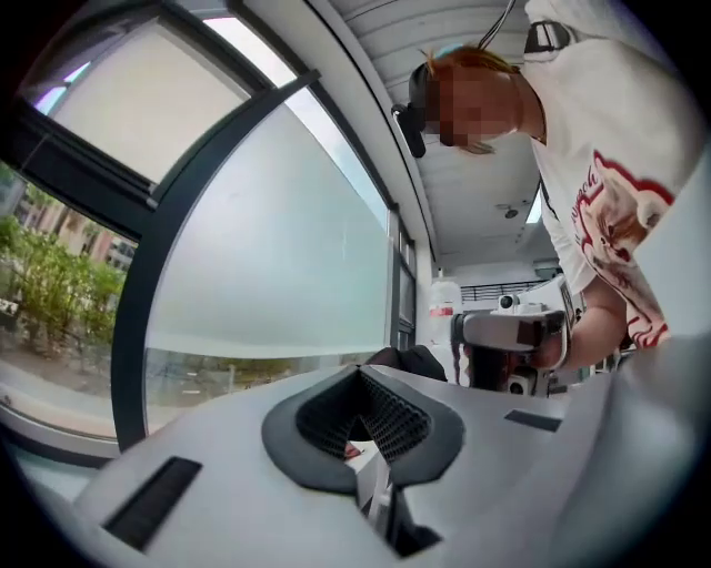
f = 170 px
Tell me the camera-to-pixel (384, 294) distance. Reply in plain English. Pixel (384, 294) has a depth from the camera of 164 cm.
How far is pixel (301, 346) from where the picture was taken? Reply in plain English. Pixel (301, 346) is at a depth of 74 cm.
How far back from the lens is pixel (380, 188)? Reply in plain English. Pixel (380, 188) has a depth from the camera of 175 cm.
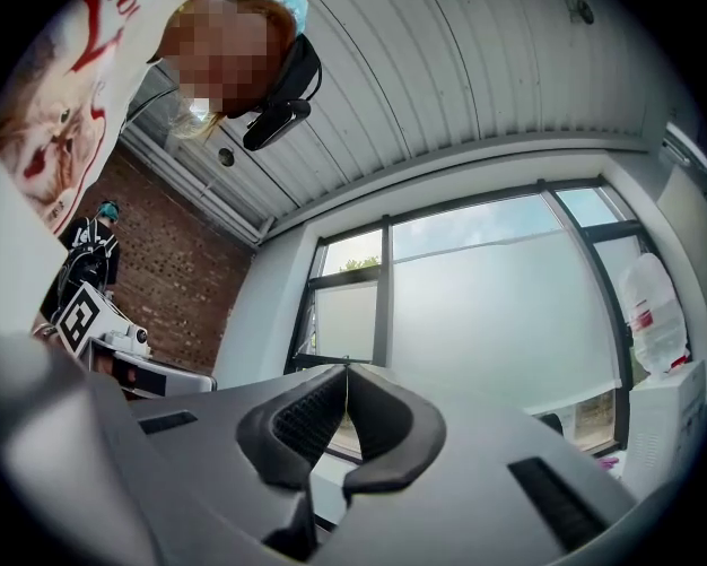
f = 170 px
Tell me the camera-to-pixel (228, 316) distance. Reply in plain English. Pixel (228, 316) has a depth from the camera of 199 cm.
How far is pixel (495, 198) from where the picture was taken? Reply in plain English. Pixel (495, 198) is at a depth of 127 cm.
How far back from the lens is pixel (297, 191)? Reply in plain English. Pixel (297, 191) has a depth from the camera of 194 cm.
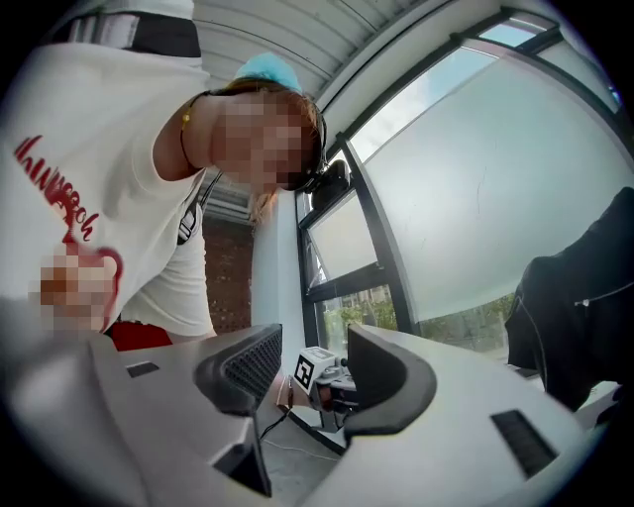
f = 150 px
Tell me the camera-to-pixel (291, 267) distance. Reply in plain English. Pixel (291, 267) has a depth from the camera of 153 cm.
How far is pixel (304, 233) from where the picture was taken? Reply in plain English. Pixel (304, 233) is at a depth of 173 cm.
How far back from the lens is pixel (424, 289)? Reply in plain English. Pixel (424, 289) has a depth from the camera of 69 cm.
